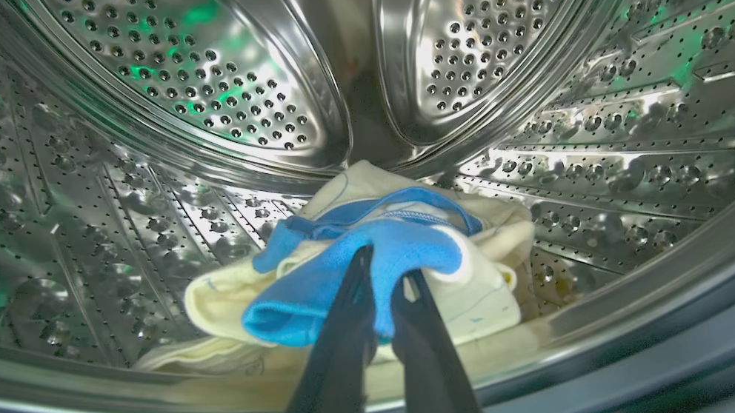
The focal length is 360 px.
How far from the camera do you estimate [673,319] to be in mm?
123

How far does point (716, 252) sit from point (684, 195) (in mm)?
119

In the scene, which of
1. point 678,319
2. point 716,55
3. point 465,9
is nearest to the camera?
point 678,319

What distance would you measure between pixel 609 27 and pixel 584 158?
0.113 meters

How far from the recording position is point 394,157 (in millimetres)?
386

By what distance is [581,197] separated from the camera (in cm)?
26.4

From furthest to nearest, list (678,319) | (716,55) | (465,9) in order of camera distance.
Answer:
(465,9) → (716,55) → (678,319)

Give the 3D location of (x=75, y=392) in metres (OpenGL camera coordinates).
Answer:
(-0.120, -0.077, -0.157)

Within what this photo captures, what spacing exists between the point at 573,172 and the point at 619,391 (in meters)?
0.196

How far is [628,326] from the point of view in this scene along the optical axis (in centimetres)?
13.2

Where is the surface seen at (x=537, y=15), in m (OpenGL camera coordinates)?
(0.146, 0.166, -0.298)

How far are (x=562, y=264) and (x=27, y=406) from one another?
291 mm

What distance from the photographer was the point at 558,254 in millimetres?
258

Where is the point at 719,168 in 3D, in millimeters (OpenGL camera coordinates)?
(210, 22, -199)

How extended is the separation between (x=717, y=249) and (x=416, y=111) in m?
0.271

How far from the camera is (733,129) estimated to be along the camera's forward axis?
0.195 m

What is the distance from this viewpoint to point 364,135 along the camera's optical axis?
1.211 ft

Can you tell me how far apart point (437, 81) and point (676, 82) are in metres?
0.186

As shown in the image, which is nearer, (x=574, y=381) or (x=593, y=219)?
(x=574, y=381)

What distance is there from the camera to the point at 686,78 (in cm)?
22.2

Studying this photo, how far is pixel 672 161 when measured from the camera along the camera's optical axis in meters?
0.221

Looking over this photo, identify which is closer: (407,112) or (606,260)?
(606,260)

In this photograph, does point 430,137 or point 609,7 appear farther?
point 430,137
